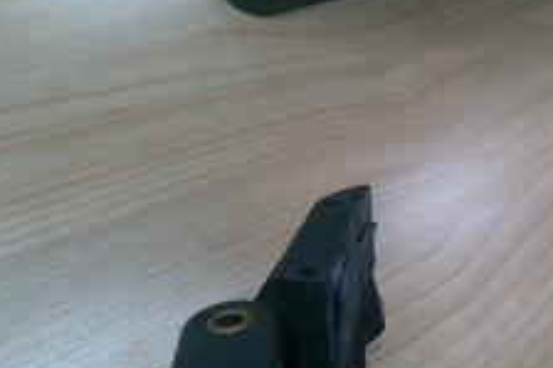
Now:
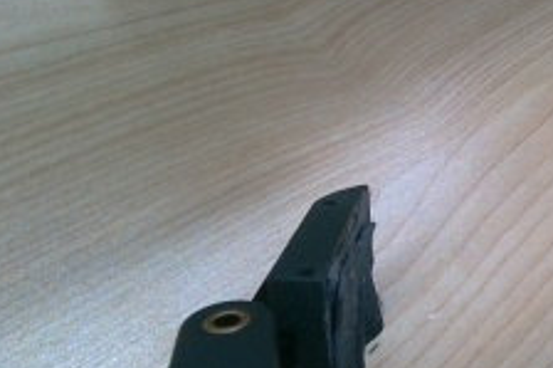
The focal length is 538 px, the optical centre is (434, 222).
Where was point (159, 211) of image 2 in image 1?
[278, 224]
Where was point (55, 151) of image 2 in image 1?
[199, 166]
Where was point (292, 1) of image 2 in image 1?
[388, 60]
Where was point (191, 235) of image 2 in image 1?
hidden
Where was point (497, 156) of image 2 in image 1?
[550, 207]
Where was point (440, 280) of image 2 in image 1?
[501, 307]
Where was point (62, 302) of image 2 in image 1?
[200, 292]
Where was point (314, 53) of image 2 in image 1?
[405, 105]
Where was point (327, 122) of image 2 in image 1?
[413, 164]
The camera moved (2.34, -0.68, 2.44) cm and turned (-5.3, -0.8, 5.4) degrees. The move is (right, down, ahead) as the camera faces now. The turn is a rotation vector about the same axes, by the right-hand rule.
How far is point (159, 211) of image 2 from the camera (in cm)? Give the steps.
Match in image 1: (278, 224)
Lens distortion: small
Without the rotation = (278, 224) rotated by (5.3, 0.8, -5.4) degrees = (284, 189)
Shift in x = 284 - 159 = 125 px
Pixels from centre = 284 - 434 = -150 px
Depth = (focal length * move right - pixels from centre * move ahead) / shift = (538 * 2.34 - (-150) * 2.44) / 125 = (1258.92 - (-366)) / 125 = 1624.92 / 125 = 13.0 cm
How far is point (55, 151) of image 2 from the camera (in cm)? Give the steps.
Match in image 1: (199, 166)
Lens distortion: small
Without the rotation = (199, 166) rotated by (5.3, 0.8, -5.4) degrees = (199, 138)
Shift in x = 199 - 55 = 144 px
Pixels from centre = 199 - 434 = -235 px
Depth = (focal length * move right - pixels from centre * move ahead) / shift = (538 * 2.34 - (-235) * 2.44) / 144 = (1258.92 - (-573.4)) / 144 = 1832.32 / 144 = 12.7 cm
